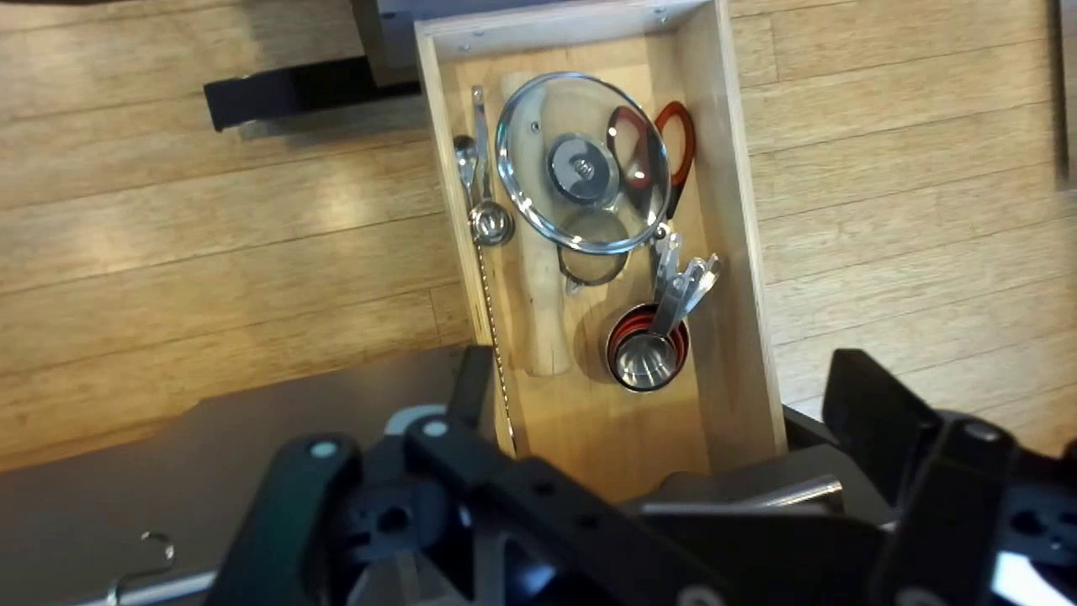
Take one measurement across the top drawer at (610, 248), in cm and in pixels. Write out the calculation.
True size ≈ 26.6 cm
Opposite edges: (461, 268), (755, 229)
Size in the image = √((755 − 461)² + (268 − 229)²) = 297 px
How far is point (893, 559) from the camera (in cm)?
7.6
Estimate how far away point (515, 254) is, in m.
0.60
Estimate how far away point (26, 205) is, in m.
1.07
